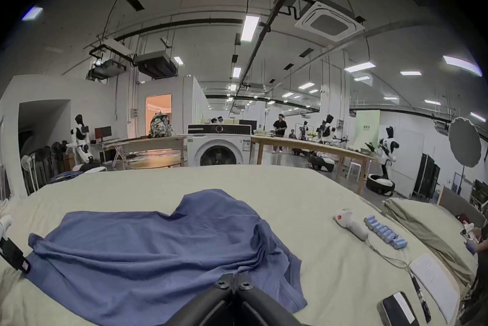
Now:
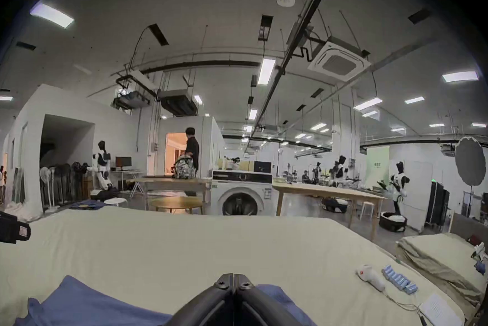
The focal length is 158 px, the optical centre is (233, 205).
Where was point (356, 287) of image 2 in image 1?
[333, 233]
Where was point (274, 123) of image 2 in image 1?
[259, 82]
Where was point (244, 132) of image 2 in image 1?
[228, 91]
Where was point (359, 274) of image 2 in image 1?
[337, 219]
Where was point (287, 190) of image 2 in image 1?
[267, 142]
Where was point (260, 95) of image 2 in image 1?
[245, 52]
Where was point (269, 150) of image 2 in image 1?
[256, 110]
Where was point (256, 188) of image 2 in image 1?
[233, 140]
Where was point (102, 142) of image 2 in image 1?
[79, 116]
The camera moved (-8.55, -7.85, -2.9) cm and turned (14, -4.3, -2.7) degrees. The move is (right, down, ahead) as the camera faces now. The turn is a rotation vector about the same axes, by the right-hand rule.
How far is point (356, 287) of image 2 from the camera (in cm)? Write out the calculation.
Match in image 1: (333, 233)
Lens distortion: too large to triangulate
Depth ≈ 33.5 cm
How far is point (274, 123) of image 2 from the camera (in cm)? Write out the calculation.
Match in image 1: (259, 82)
Lens distortion: too large to triangulate
Depth ≈ 825.0 cm
